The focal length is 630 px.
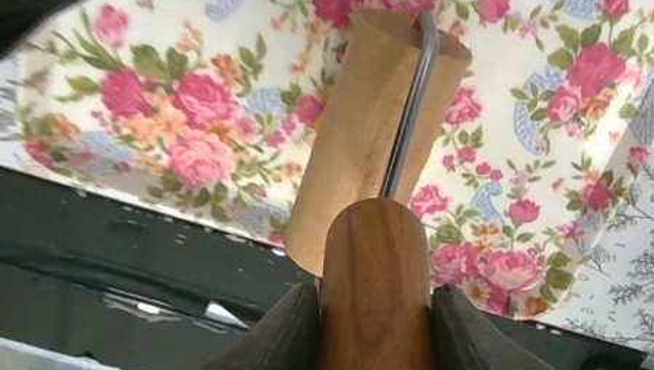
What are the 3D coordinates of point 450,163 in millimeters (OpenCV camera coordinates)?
(63, -11, 317)

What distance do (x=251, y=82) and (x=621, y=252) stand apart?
0.705ft

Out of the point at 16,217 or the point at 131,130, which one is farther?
the point at 16,217

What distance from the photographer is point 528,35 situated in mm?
285

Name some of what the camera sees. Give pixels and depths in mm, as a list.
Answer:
- rolling pin (356, 133): 209 mm

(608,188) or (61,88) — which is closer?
(608,188)

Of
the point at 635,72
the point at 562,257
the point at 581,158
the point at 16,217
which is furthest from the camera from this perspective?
the point at 16,217

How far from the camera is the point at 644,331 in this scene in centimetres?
34.7

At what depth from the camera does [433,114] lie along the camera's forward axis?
0.690 ft

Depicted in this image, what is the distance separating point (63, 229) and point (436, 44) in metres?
0.27

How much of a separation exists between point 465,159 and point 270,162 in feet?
0.33

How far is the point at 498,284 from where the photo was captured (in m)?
0.34

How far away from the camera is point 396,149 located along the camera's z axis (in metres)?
0.18

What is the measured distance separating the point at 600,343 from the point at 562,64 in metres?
0.17

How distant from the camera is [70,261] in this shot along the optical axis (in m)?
0.38

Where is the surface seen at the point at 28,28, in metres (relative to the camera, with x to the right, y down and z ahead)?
(-0.117, -0.061, 0.260)

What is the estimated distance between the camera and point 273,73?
31.0 cm

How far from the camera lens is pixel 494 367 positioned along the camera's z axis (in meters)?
0.09
